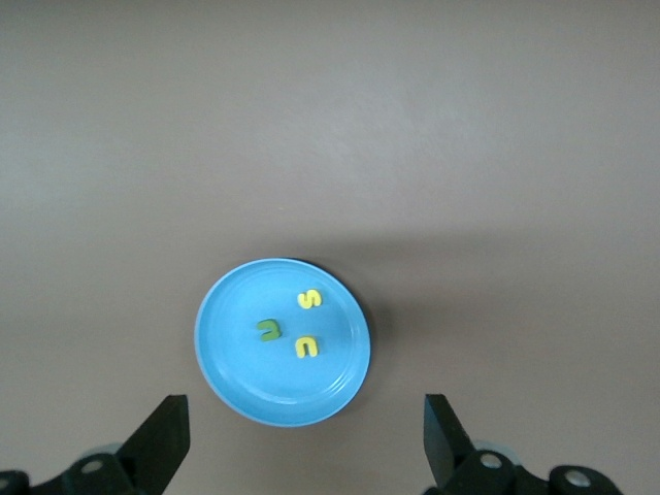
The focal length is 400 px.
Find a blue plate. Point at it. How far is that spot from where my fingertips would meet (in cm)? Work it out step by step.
Where the fingertips would meet: pixel (308, 403), depth ≈ 16.4 cm
Blue plate: pixel (283, 345), depth ≈ 46.0 cm
Ahead = object depth − fingertip depth = 46.0 − 16.4 = 29.6 cm
Right of the fingertips ≈ -4.7 cm
Down from the fingertips ≈ 4.6 cm
Total distance = √(ahead² + right² + down²) = √(29.6² + (-4.7)² + 4.6²) = 30.3 cm
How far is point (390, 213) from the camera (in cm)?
42.6
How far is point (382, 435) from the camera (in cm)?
47.2
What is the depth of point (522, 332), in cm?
43.1
